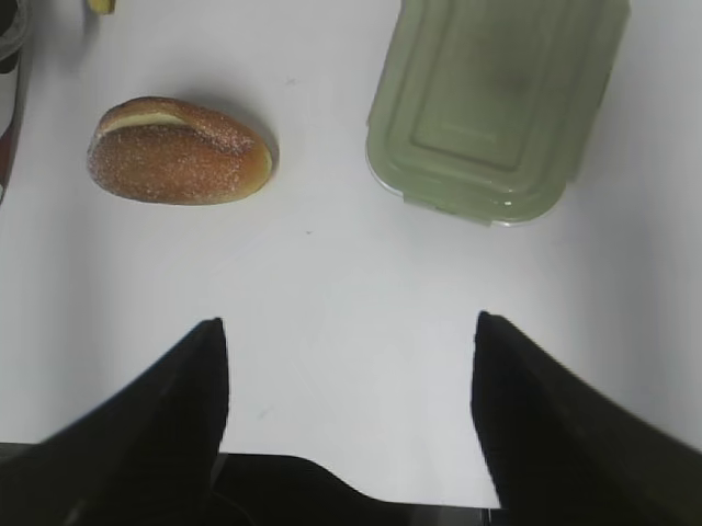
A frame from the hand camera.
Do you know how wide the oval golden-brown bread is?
~59mm
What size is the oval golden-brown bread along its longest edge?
~107mm
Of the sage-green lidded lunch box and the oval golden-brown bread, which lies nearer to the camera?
the sage-green lidded lunch box
